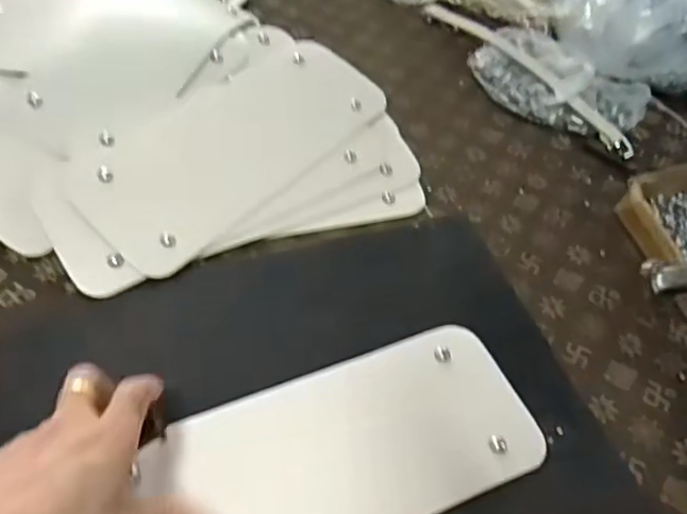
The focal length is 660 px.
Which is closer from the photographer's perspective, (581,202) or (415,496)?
(415,496)

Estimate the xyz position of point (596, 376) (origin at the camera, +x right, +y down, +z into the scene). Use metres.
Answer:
(0.193, 0.091, 0.503)

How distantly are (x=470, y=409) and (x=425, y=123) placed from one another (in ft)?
1.054

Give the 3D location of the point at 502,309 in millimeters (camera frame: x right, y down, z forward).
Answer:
(129, 43, 533)

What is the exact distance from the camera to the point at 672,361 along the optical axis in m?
0.516

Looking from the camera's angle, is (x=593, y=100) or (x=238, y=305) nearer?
(x=238, y=305)

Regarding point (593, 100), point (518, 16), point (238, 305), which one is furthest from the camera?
point (518, 16)

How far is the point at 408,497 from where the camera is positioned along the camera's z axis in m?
0.449

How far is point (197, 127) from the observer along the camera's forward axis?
1.983 ft

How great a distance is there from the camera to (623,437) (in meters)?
0.475

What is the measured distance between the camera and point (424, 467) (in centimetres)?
45.5

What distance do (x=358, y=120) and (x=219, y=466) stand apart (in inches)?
13.63

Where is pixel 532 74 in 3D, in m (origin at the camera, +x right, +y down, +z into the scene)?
(0.200, -0.193, 0.697)

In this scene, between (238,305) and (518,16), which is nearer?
(238,305)

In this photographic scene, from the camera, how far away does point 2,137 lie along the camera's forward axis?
0.563m

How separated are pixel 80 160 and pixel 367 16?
1.341ft

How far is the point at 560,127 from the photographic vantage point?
67.9 centimetres

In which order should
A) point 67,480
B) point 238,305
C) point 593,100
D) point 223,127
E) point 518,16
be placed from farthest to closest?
point 518,16 → point 593,100 → point 223,127 → point 238,305 → point 67,480

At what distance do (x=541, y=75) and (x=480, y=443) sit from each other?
0.412m

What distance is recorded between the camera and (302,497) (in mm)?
451

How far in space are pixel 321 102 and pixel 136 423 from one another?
0.375m

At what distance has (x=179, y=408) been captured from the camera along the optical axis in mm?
461

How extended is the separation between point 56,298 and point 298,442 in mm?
220
